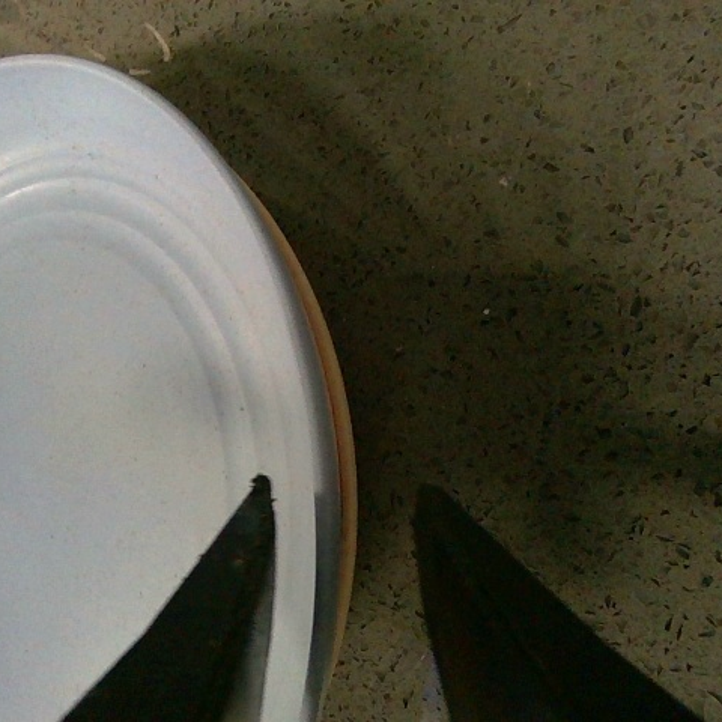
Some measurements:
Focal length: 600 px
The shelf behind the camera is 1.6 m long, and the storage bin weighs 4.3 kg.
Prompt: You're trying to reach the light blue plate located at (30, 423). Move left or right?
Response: left

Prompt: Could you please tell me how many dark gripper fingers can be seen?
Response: Two dark gripper fingers can be seen.

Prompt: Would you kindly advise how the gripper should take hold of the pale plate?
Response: Gently pinch it by the rim.

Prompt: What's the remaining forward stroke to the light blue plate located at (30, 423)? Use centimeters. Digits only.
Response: 6.3

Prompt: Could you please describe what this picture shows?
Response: A pale bluish-white plate with an orange-tan rim showing beneath it sits on a speckled surface, with two dark gripper fingers near its edge.

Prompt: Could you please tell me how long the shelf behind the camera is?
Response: 1.6 m

